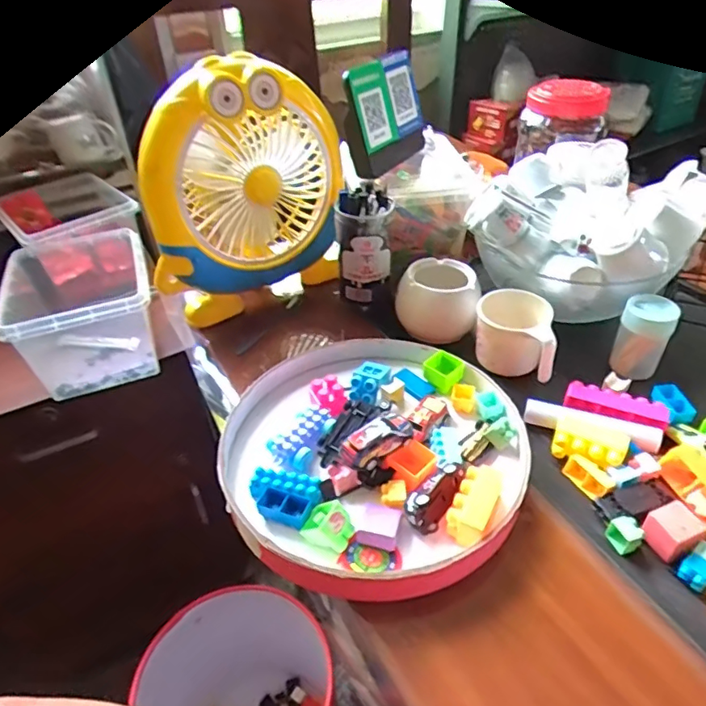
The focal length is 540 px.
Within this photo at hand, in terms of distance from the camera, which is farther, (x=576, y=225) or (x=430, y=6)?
(x=430, y=6)

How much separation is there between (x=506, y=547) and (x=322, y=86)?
45.98 inches

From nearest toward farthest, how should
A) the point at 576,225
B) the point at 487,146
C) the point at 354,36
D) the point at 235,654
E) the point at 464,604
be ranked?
the point at 464,604 < the point at 576,225 < the point at 235,654 < the point at 354,36 < the point at 487,146

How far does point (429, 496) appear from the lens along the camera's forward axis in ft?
1.327

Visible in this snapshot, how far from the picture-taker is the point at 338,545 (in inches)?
15.63

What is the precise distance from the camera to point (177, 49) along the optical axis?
112.5cm

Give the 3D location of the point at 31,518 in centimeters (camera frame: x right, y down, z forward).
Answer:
(-45.0, 23.2, 75.4)

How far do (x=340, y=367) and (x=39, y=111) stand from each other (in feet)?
2.499

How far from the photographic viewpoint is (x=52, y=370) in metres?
0.702

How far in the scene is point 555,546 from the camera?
0.409 m

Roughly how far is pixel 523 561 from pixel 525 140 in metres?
0.663

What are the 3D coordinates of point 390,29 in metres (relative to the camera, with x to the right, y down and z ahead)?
(0.089, -0.763, 1.268)

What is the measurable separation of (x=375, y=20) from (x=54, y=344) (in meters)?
1.090

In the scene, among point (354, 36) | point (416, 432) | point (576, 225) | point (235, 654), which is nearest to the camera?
point (416, 432)

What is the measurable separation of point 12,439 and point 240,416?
1.056ft

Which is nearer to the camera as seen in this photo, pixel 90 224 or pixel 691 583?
pixel 691 583

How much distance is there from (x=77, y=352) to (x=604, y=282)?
624 mm

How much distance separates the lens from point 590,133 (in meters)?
0.791

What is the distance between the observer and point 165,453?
2.578ft

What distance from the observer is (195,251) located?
0.572 metres

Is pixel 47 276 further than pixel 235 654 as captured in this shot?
No

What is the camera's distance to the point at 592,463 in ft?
1.553

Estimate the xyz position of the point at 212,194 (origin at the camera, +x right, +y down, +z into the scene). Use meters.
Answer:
(-0.151, -0.171, 0.580)
